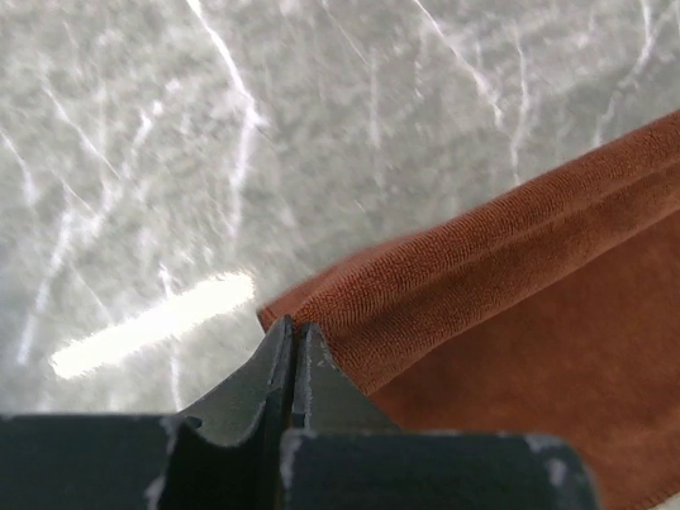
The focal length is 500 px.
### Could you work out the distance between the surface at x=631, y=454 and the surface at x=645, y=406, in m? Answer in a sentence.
A straight line from the surface at x=631, y=454 to the surface at x=645, y=406 would be 0.027 m long.

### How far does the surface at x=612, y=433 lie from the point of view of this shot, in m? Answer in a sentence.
The camera sees the surface at x=612, y=433 at a depth of 0.263 m.

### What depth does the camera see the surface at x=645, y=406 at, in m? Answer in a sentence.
The photo places the surface at x=645, y=406 at a depth of 0.267 m.

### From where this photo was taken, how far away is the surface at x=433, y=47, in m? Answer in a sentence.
The distance from the camera to the surface at x=433, y=47 comes out to 0.281 m.

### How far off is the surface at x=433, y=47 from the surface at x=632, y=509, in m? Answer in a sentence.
The 3D distance between the surface at x=632, y=509 and the surface at x=433, y=47 comes to 0.272 m.

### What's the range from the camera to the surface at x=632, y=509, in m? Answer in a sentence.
The scene depth at the surface at x=632, y=509 is 0.263 m.

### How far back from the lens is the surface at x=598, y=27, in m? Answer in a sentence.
Seen from the camera, the surface at x=598, y=27 lies at a depth of 0.292 m.

